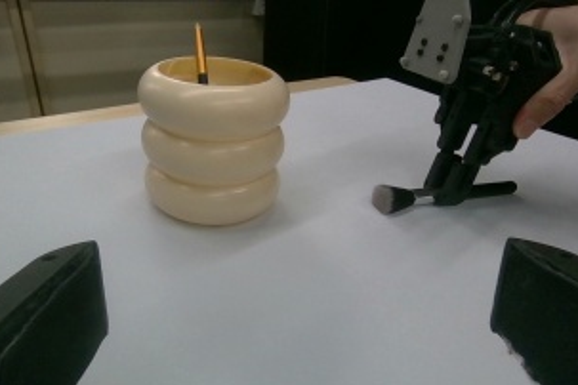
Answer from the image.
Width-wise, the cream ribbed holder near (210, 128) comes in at 4 inches.
